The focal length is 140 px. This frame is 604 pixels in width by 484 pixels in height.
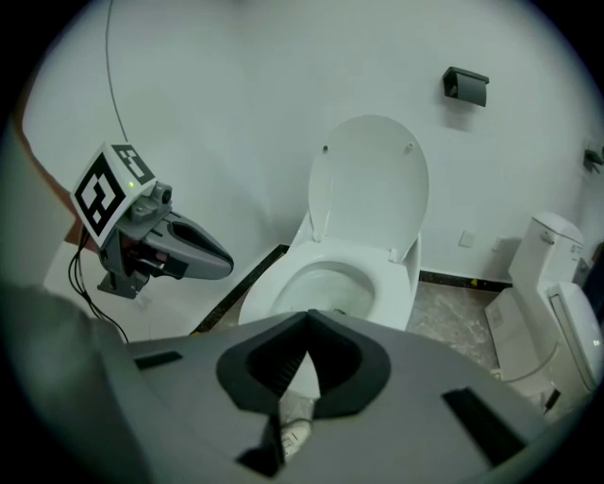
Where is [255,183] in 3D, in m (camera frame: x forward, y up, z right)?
(0.911, 0.384, -0.337)

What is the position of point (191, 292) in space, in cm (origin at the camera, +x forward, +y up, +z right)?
(55.5, -25.3, -54.4)

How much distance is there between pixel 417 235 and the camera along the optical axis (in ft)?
1.098

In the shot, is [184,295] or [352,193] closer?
[352,193]

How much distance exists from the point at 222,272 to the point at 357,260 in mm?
362

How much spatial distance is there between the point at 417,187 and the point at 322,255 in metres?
0.337

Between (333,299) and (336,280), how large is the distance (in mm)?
94

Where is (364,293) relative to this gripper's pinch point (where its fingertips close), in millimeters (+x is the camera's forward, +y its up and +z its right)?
(327, -124, 206)

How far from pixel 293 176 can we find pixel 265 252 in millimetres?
602

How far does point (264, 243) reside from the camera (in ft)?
3.509

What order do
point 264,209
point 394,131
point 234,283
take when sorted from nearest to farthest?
point 394,131, point 234,283, point 264,209

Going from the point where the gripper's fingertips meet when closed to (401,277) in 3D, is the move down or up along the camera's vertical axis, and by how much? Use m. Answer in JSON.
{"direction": "down", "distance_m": 0.044}

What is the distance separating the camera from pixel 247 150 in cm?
79.9

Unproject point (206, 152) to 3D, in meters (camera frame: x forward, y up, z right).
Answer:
(0.560, 0.434, -0.489)

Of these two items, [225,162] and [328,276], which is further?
[225,162]

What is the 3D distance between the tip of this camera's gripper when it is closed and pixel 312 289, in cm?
43.1

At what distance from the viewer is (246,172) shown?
829mm

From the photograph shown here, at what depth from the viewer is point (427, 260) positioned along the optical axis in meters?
0.701

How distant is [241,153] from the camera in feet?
2.491

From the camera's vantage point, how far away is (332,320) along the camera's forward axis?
8.8 centimetres

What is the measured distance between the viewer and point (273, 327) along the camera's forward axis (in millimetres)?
80

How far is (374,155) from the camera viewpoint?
35.4 cm

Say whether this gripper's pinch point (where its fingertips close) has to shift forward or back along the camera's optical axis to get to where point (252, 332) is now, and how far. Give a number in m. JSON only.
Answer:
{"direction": "back", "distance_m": 0.035}

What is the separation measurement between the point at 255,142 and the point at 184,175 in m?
0.531

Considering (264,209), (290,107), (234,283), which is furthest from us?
(264,209)

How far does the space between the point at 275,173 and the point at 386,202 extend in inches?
29.18

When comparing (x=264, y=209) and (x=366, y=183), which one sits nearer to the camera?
(x=366, y=183)
